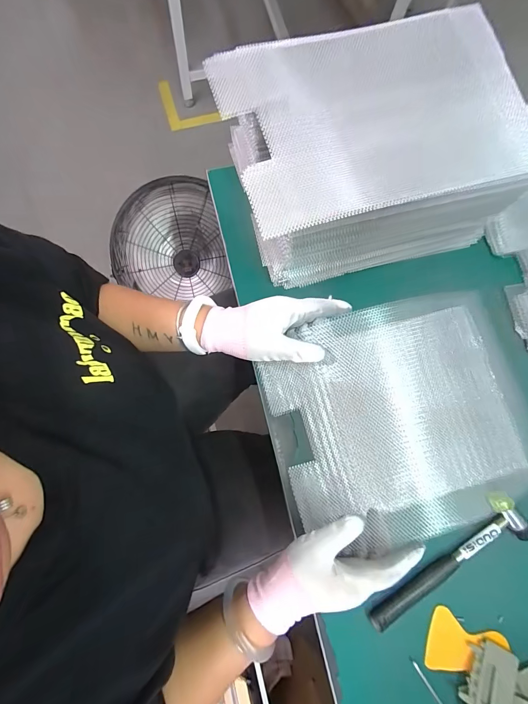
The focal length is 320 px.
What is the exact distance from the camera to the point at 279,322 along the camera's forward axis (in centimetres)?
35.0

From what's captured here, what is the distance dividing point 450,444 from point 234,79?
0.553 metres

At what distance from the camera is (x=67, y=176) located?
164.9cm

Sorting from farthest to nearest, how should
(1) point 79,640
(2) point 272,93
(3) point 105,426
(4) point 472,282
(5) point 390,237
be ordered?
(4) point 472,282 > (5) point 390,237 > (2) point 272,93 > (3) point 105,426 > (1) point 79,640

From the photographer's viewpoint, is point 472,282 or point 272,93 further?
point 472,282

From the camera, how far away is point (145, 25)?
4.576ft

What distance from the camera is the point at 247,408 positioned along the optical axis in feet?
3.571

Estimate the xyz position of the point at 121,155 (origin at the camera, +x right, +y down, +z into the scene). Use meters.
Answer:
(-0.733, -1.003, 1.602)

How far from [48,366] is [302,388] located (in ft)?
1.056

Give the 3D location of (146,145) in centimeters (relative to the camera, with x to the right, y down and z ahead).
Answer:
(-58.1, -100.6, 154.4)

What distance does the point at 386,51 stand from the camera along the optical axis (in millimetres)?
413

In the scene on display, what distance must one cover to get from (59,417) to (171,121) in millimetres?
1637

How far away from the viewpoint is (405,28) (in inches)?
16.58

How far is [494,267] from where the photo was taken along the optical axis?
1.736ft

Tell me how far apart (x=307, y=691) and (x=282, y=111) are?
1308 mm

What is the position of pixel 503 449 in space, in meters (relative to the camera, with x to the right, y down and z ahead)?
(0.329, 0.136, 0.463)

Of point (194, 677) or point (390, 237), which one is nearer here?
point (194, 677)

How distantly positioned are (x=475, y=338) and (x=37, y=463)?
0.560m

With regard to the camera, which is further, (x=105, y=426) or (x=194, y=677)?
(x=194, y=677)

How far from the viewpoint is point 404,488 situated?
0.452 m

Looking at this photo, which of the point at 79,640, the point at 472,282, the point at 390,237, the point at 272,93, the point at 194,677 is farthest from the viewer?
the point at 472,282

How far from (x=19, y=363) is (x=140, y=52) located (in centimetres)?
181.2

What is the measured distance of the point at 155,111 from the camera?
1462 millimetres
